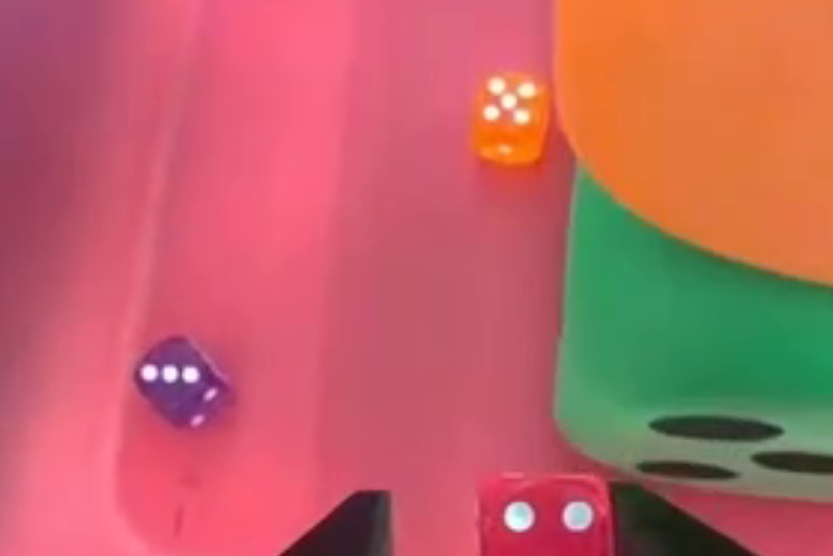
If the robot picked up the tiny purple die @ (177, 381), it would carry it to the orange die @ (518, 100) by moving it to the right in the frame.
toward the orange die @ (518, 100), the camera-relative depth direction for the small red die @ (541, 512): farther
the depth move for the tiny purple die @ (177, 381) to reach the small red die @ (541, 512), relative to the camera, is closer
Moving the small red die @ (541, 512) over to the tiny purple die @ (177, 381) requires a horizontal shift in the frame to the left.
